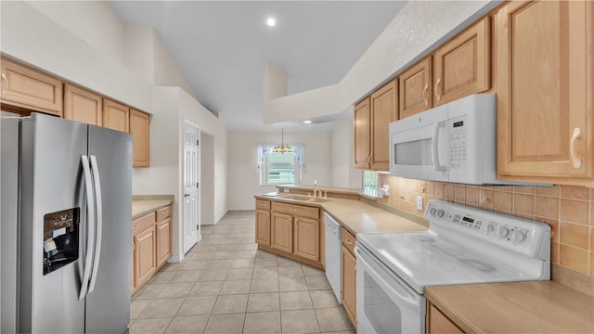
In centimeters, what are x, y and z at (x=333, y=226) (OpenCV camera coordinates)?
(37, 61, 256)

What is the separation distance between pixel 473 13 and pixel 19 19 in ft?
9.06

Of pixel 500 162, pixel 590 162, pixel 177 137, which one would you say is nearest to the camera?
pixel 590 162

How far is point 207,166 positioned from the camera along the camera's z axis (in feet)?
19.1

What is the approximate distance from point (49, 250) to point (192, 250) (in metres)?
2.92

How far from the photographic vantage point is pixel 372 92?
96.5 inches

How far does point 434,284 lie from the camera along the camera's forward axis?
3.51 ft

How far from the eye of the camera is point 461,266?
1254 millimetres

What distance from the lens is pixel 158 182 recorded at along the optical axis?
11.9ft

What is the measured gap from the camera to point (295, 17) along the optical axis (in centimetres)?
325

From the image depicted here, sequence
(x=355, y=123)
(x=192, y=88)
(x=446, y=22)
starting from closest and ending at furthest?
(x=446, y=22) → (x=355, y=123) → (x=192, y=88)

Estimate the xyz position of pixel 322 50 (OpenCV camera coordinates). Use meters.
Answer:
(0.40, -1.82, 3.91)

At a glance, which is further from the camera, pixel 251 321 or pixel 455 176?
pixel 251 321

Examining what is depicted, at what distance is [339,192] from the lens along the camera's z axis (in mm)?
3662

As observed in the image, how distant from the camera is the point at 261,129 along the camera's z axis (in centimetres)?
758

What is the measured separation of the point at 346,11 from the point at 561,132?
283cm

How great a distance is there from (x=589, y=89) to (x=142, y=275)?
3650mm

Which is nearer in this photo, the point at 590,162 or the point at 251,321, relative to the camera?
the point at 590,162

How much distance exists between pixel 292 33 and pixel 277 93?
1.10 meters

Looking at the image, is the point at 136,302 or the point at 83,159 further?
the point at 136,302

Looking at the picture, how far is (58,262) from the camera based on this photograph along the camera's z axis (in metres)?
1.41

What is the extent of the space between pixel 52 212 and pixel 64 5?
2.44 meters

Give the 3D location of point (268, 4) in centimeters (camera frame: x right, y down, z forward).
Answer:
(-35, -201, 309)
